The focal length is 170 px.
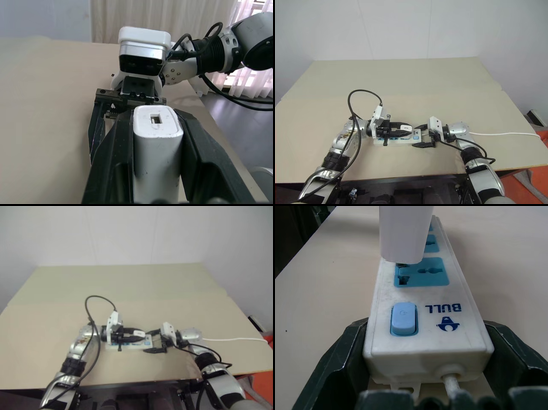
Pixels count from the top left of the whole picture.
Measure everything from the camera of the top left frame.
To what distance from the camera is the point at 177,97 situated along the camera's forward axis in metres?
0.324

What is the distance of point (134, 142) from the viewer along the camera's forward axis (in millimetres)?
72

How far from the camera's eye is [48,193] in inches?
5.93

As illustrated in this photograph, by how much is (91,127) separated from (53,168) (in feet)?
0.196

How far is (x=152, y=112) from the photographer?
88 mm

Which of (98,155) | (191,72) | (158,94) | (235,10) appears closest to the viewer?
(98,155)

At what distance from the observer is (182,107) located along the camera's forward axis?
0.298 metres

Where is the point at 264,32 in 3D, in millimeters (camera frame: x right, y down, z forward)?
(171, -94, 221)

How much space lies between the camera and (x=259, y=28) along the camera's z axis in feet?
0.746

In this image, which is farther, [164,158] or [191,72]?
[191,72]

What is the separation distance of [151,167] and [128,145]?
0.017 m

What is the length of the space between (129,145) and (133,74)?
0.134 meters

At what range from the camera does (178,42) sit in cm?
23.8

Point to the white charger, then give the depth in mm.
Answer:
(157, 148), 69 mm

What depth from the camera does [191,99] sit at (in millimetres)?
320

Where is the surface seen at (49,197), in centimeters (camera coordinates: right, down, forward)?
(-7.7, 8.5, 14.8)

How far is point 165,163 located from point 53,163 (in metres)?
0.150
